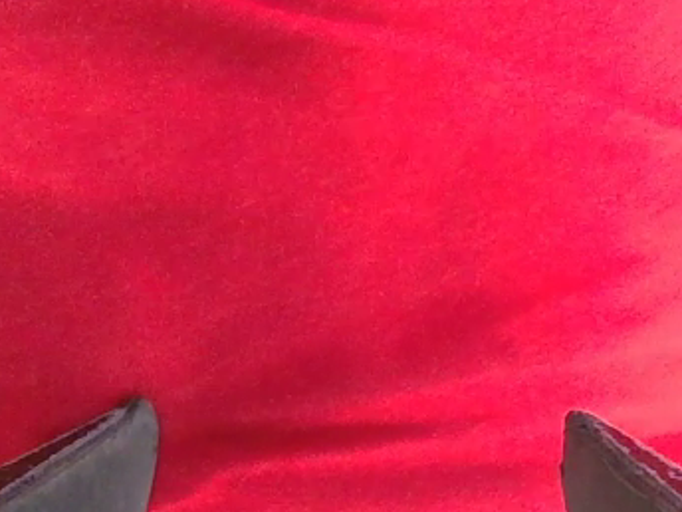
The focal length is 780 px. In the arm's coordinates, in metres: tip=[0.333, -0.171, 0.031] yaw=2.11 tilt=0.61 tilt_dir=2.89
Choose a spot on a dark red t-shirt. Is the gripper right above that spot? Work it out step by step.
Dark red t-shirt: pixel (387, 149)
Spot straight below the gripper: (327, 392)
Offset right in the picture ≈ 0.013 m
Offset up in the picture ≈ 0.048 m
Picture right, in the arm's axes = (cos(yaw), sin(yaw)) = (cos(2.11), sin(2.11)) = (-0.513, 0.858)
Picture up, in the arm's axes = (-sin(yaw), cos(yaw)) = (-0.858, -0.513)
Move = offset right * picture right + offset up * picture up = 0.013 * (-0.513, 0.858) + 0.048 * (-0.858, -0.513) = (-0.048, -0.013) m
Target = tip + move = (0.333, -0.171) + (-0.048, -0.013) = (0.285, -0.184) m
Distance to move = sqrt((-0.048)^2 + (-0.013)^2) = 0.050 m
Lined up (within 0.02 m)? 0.050 >= 0.02, so no
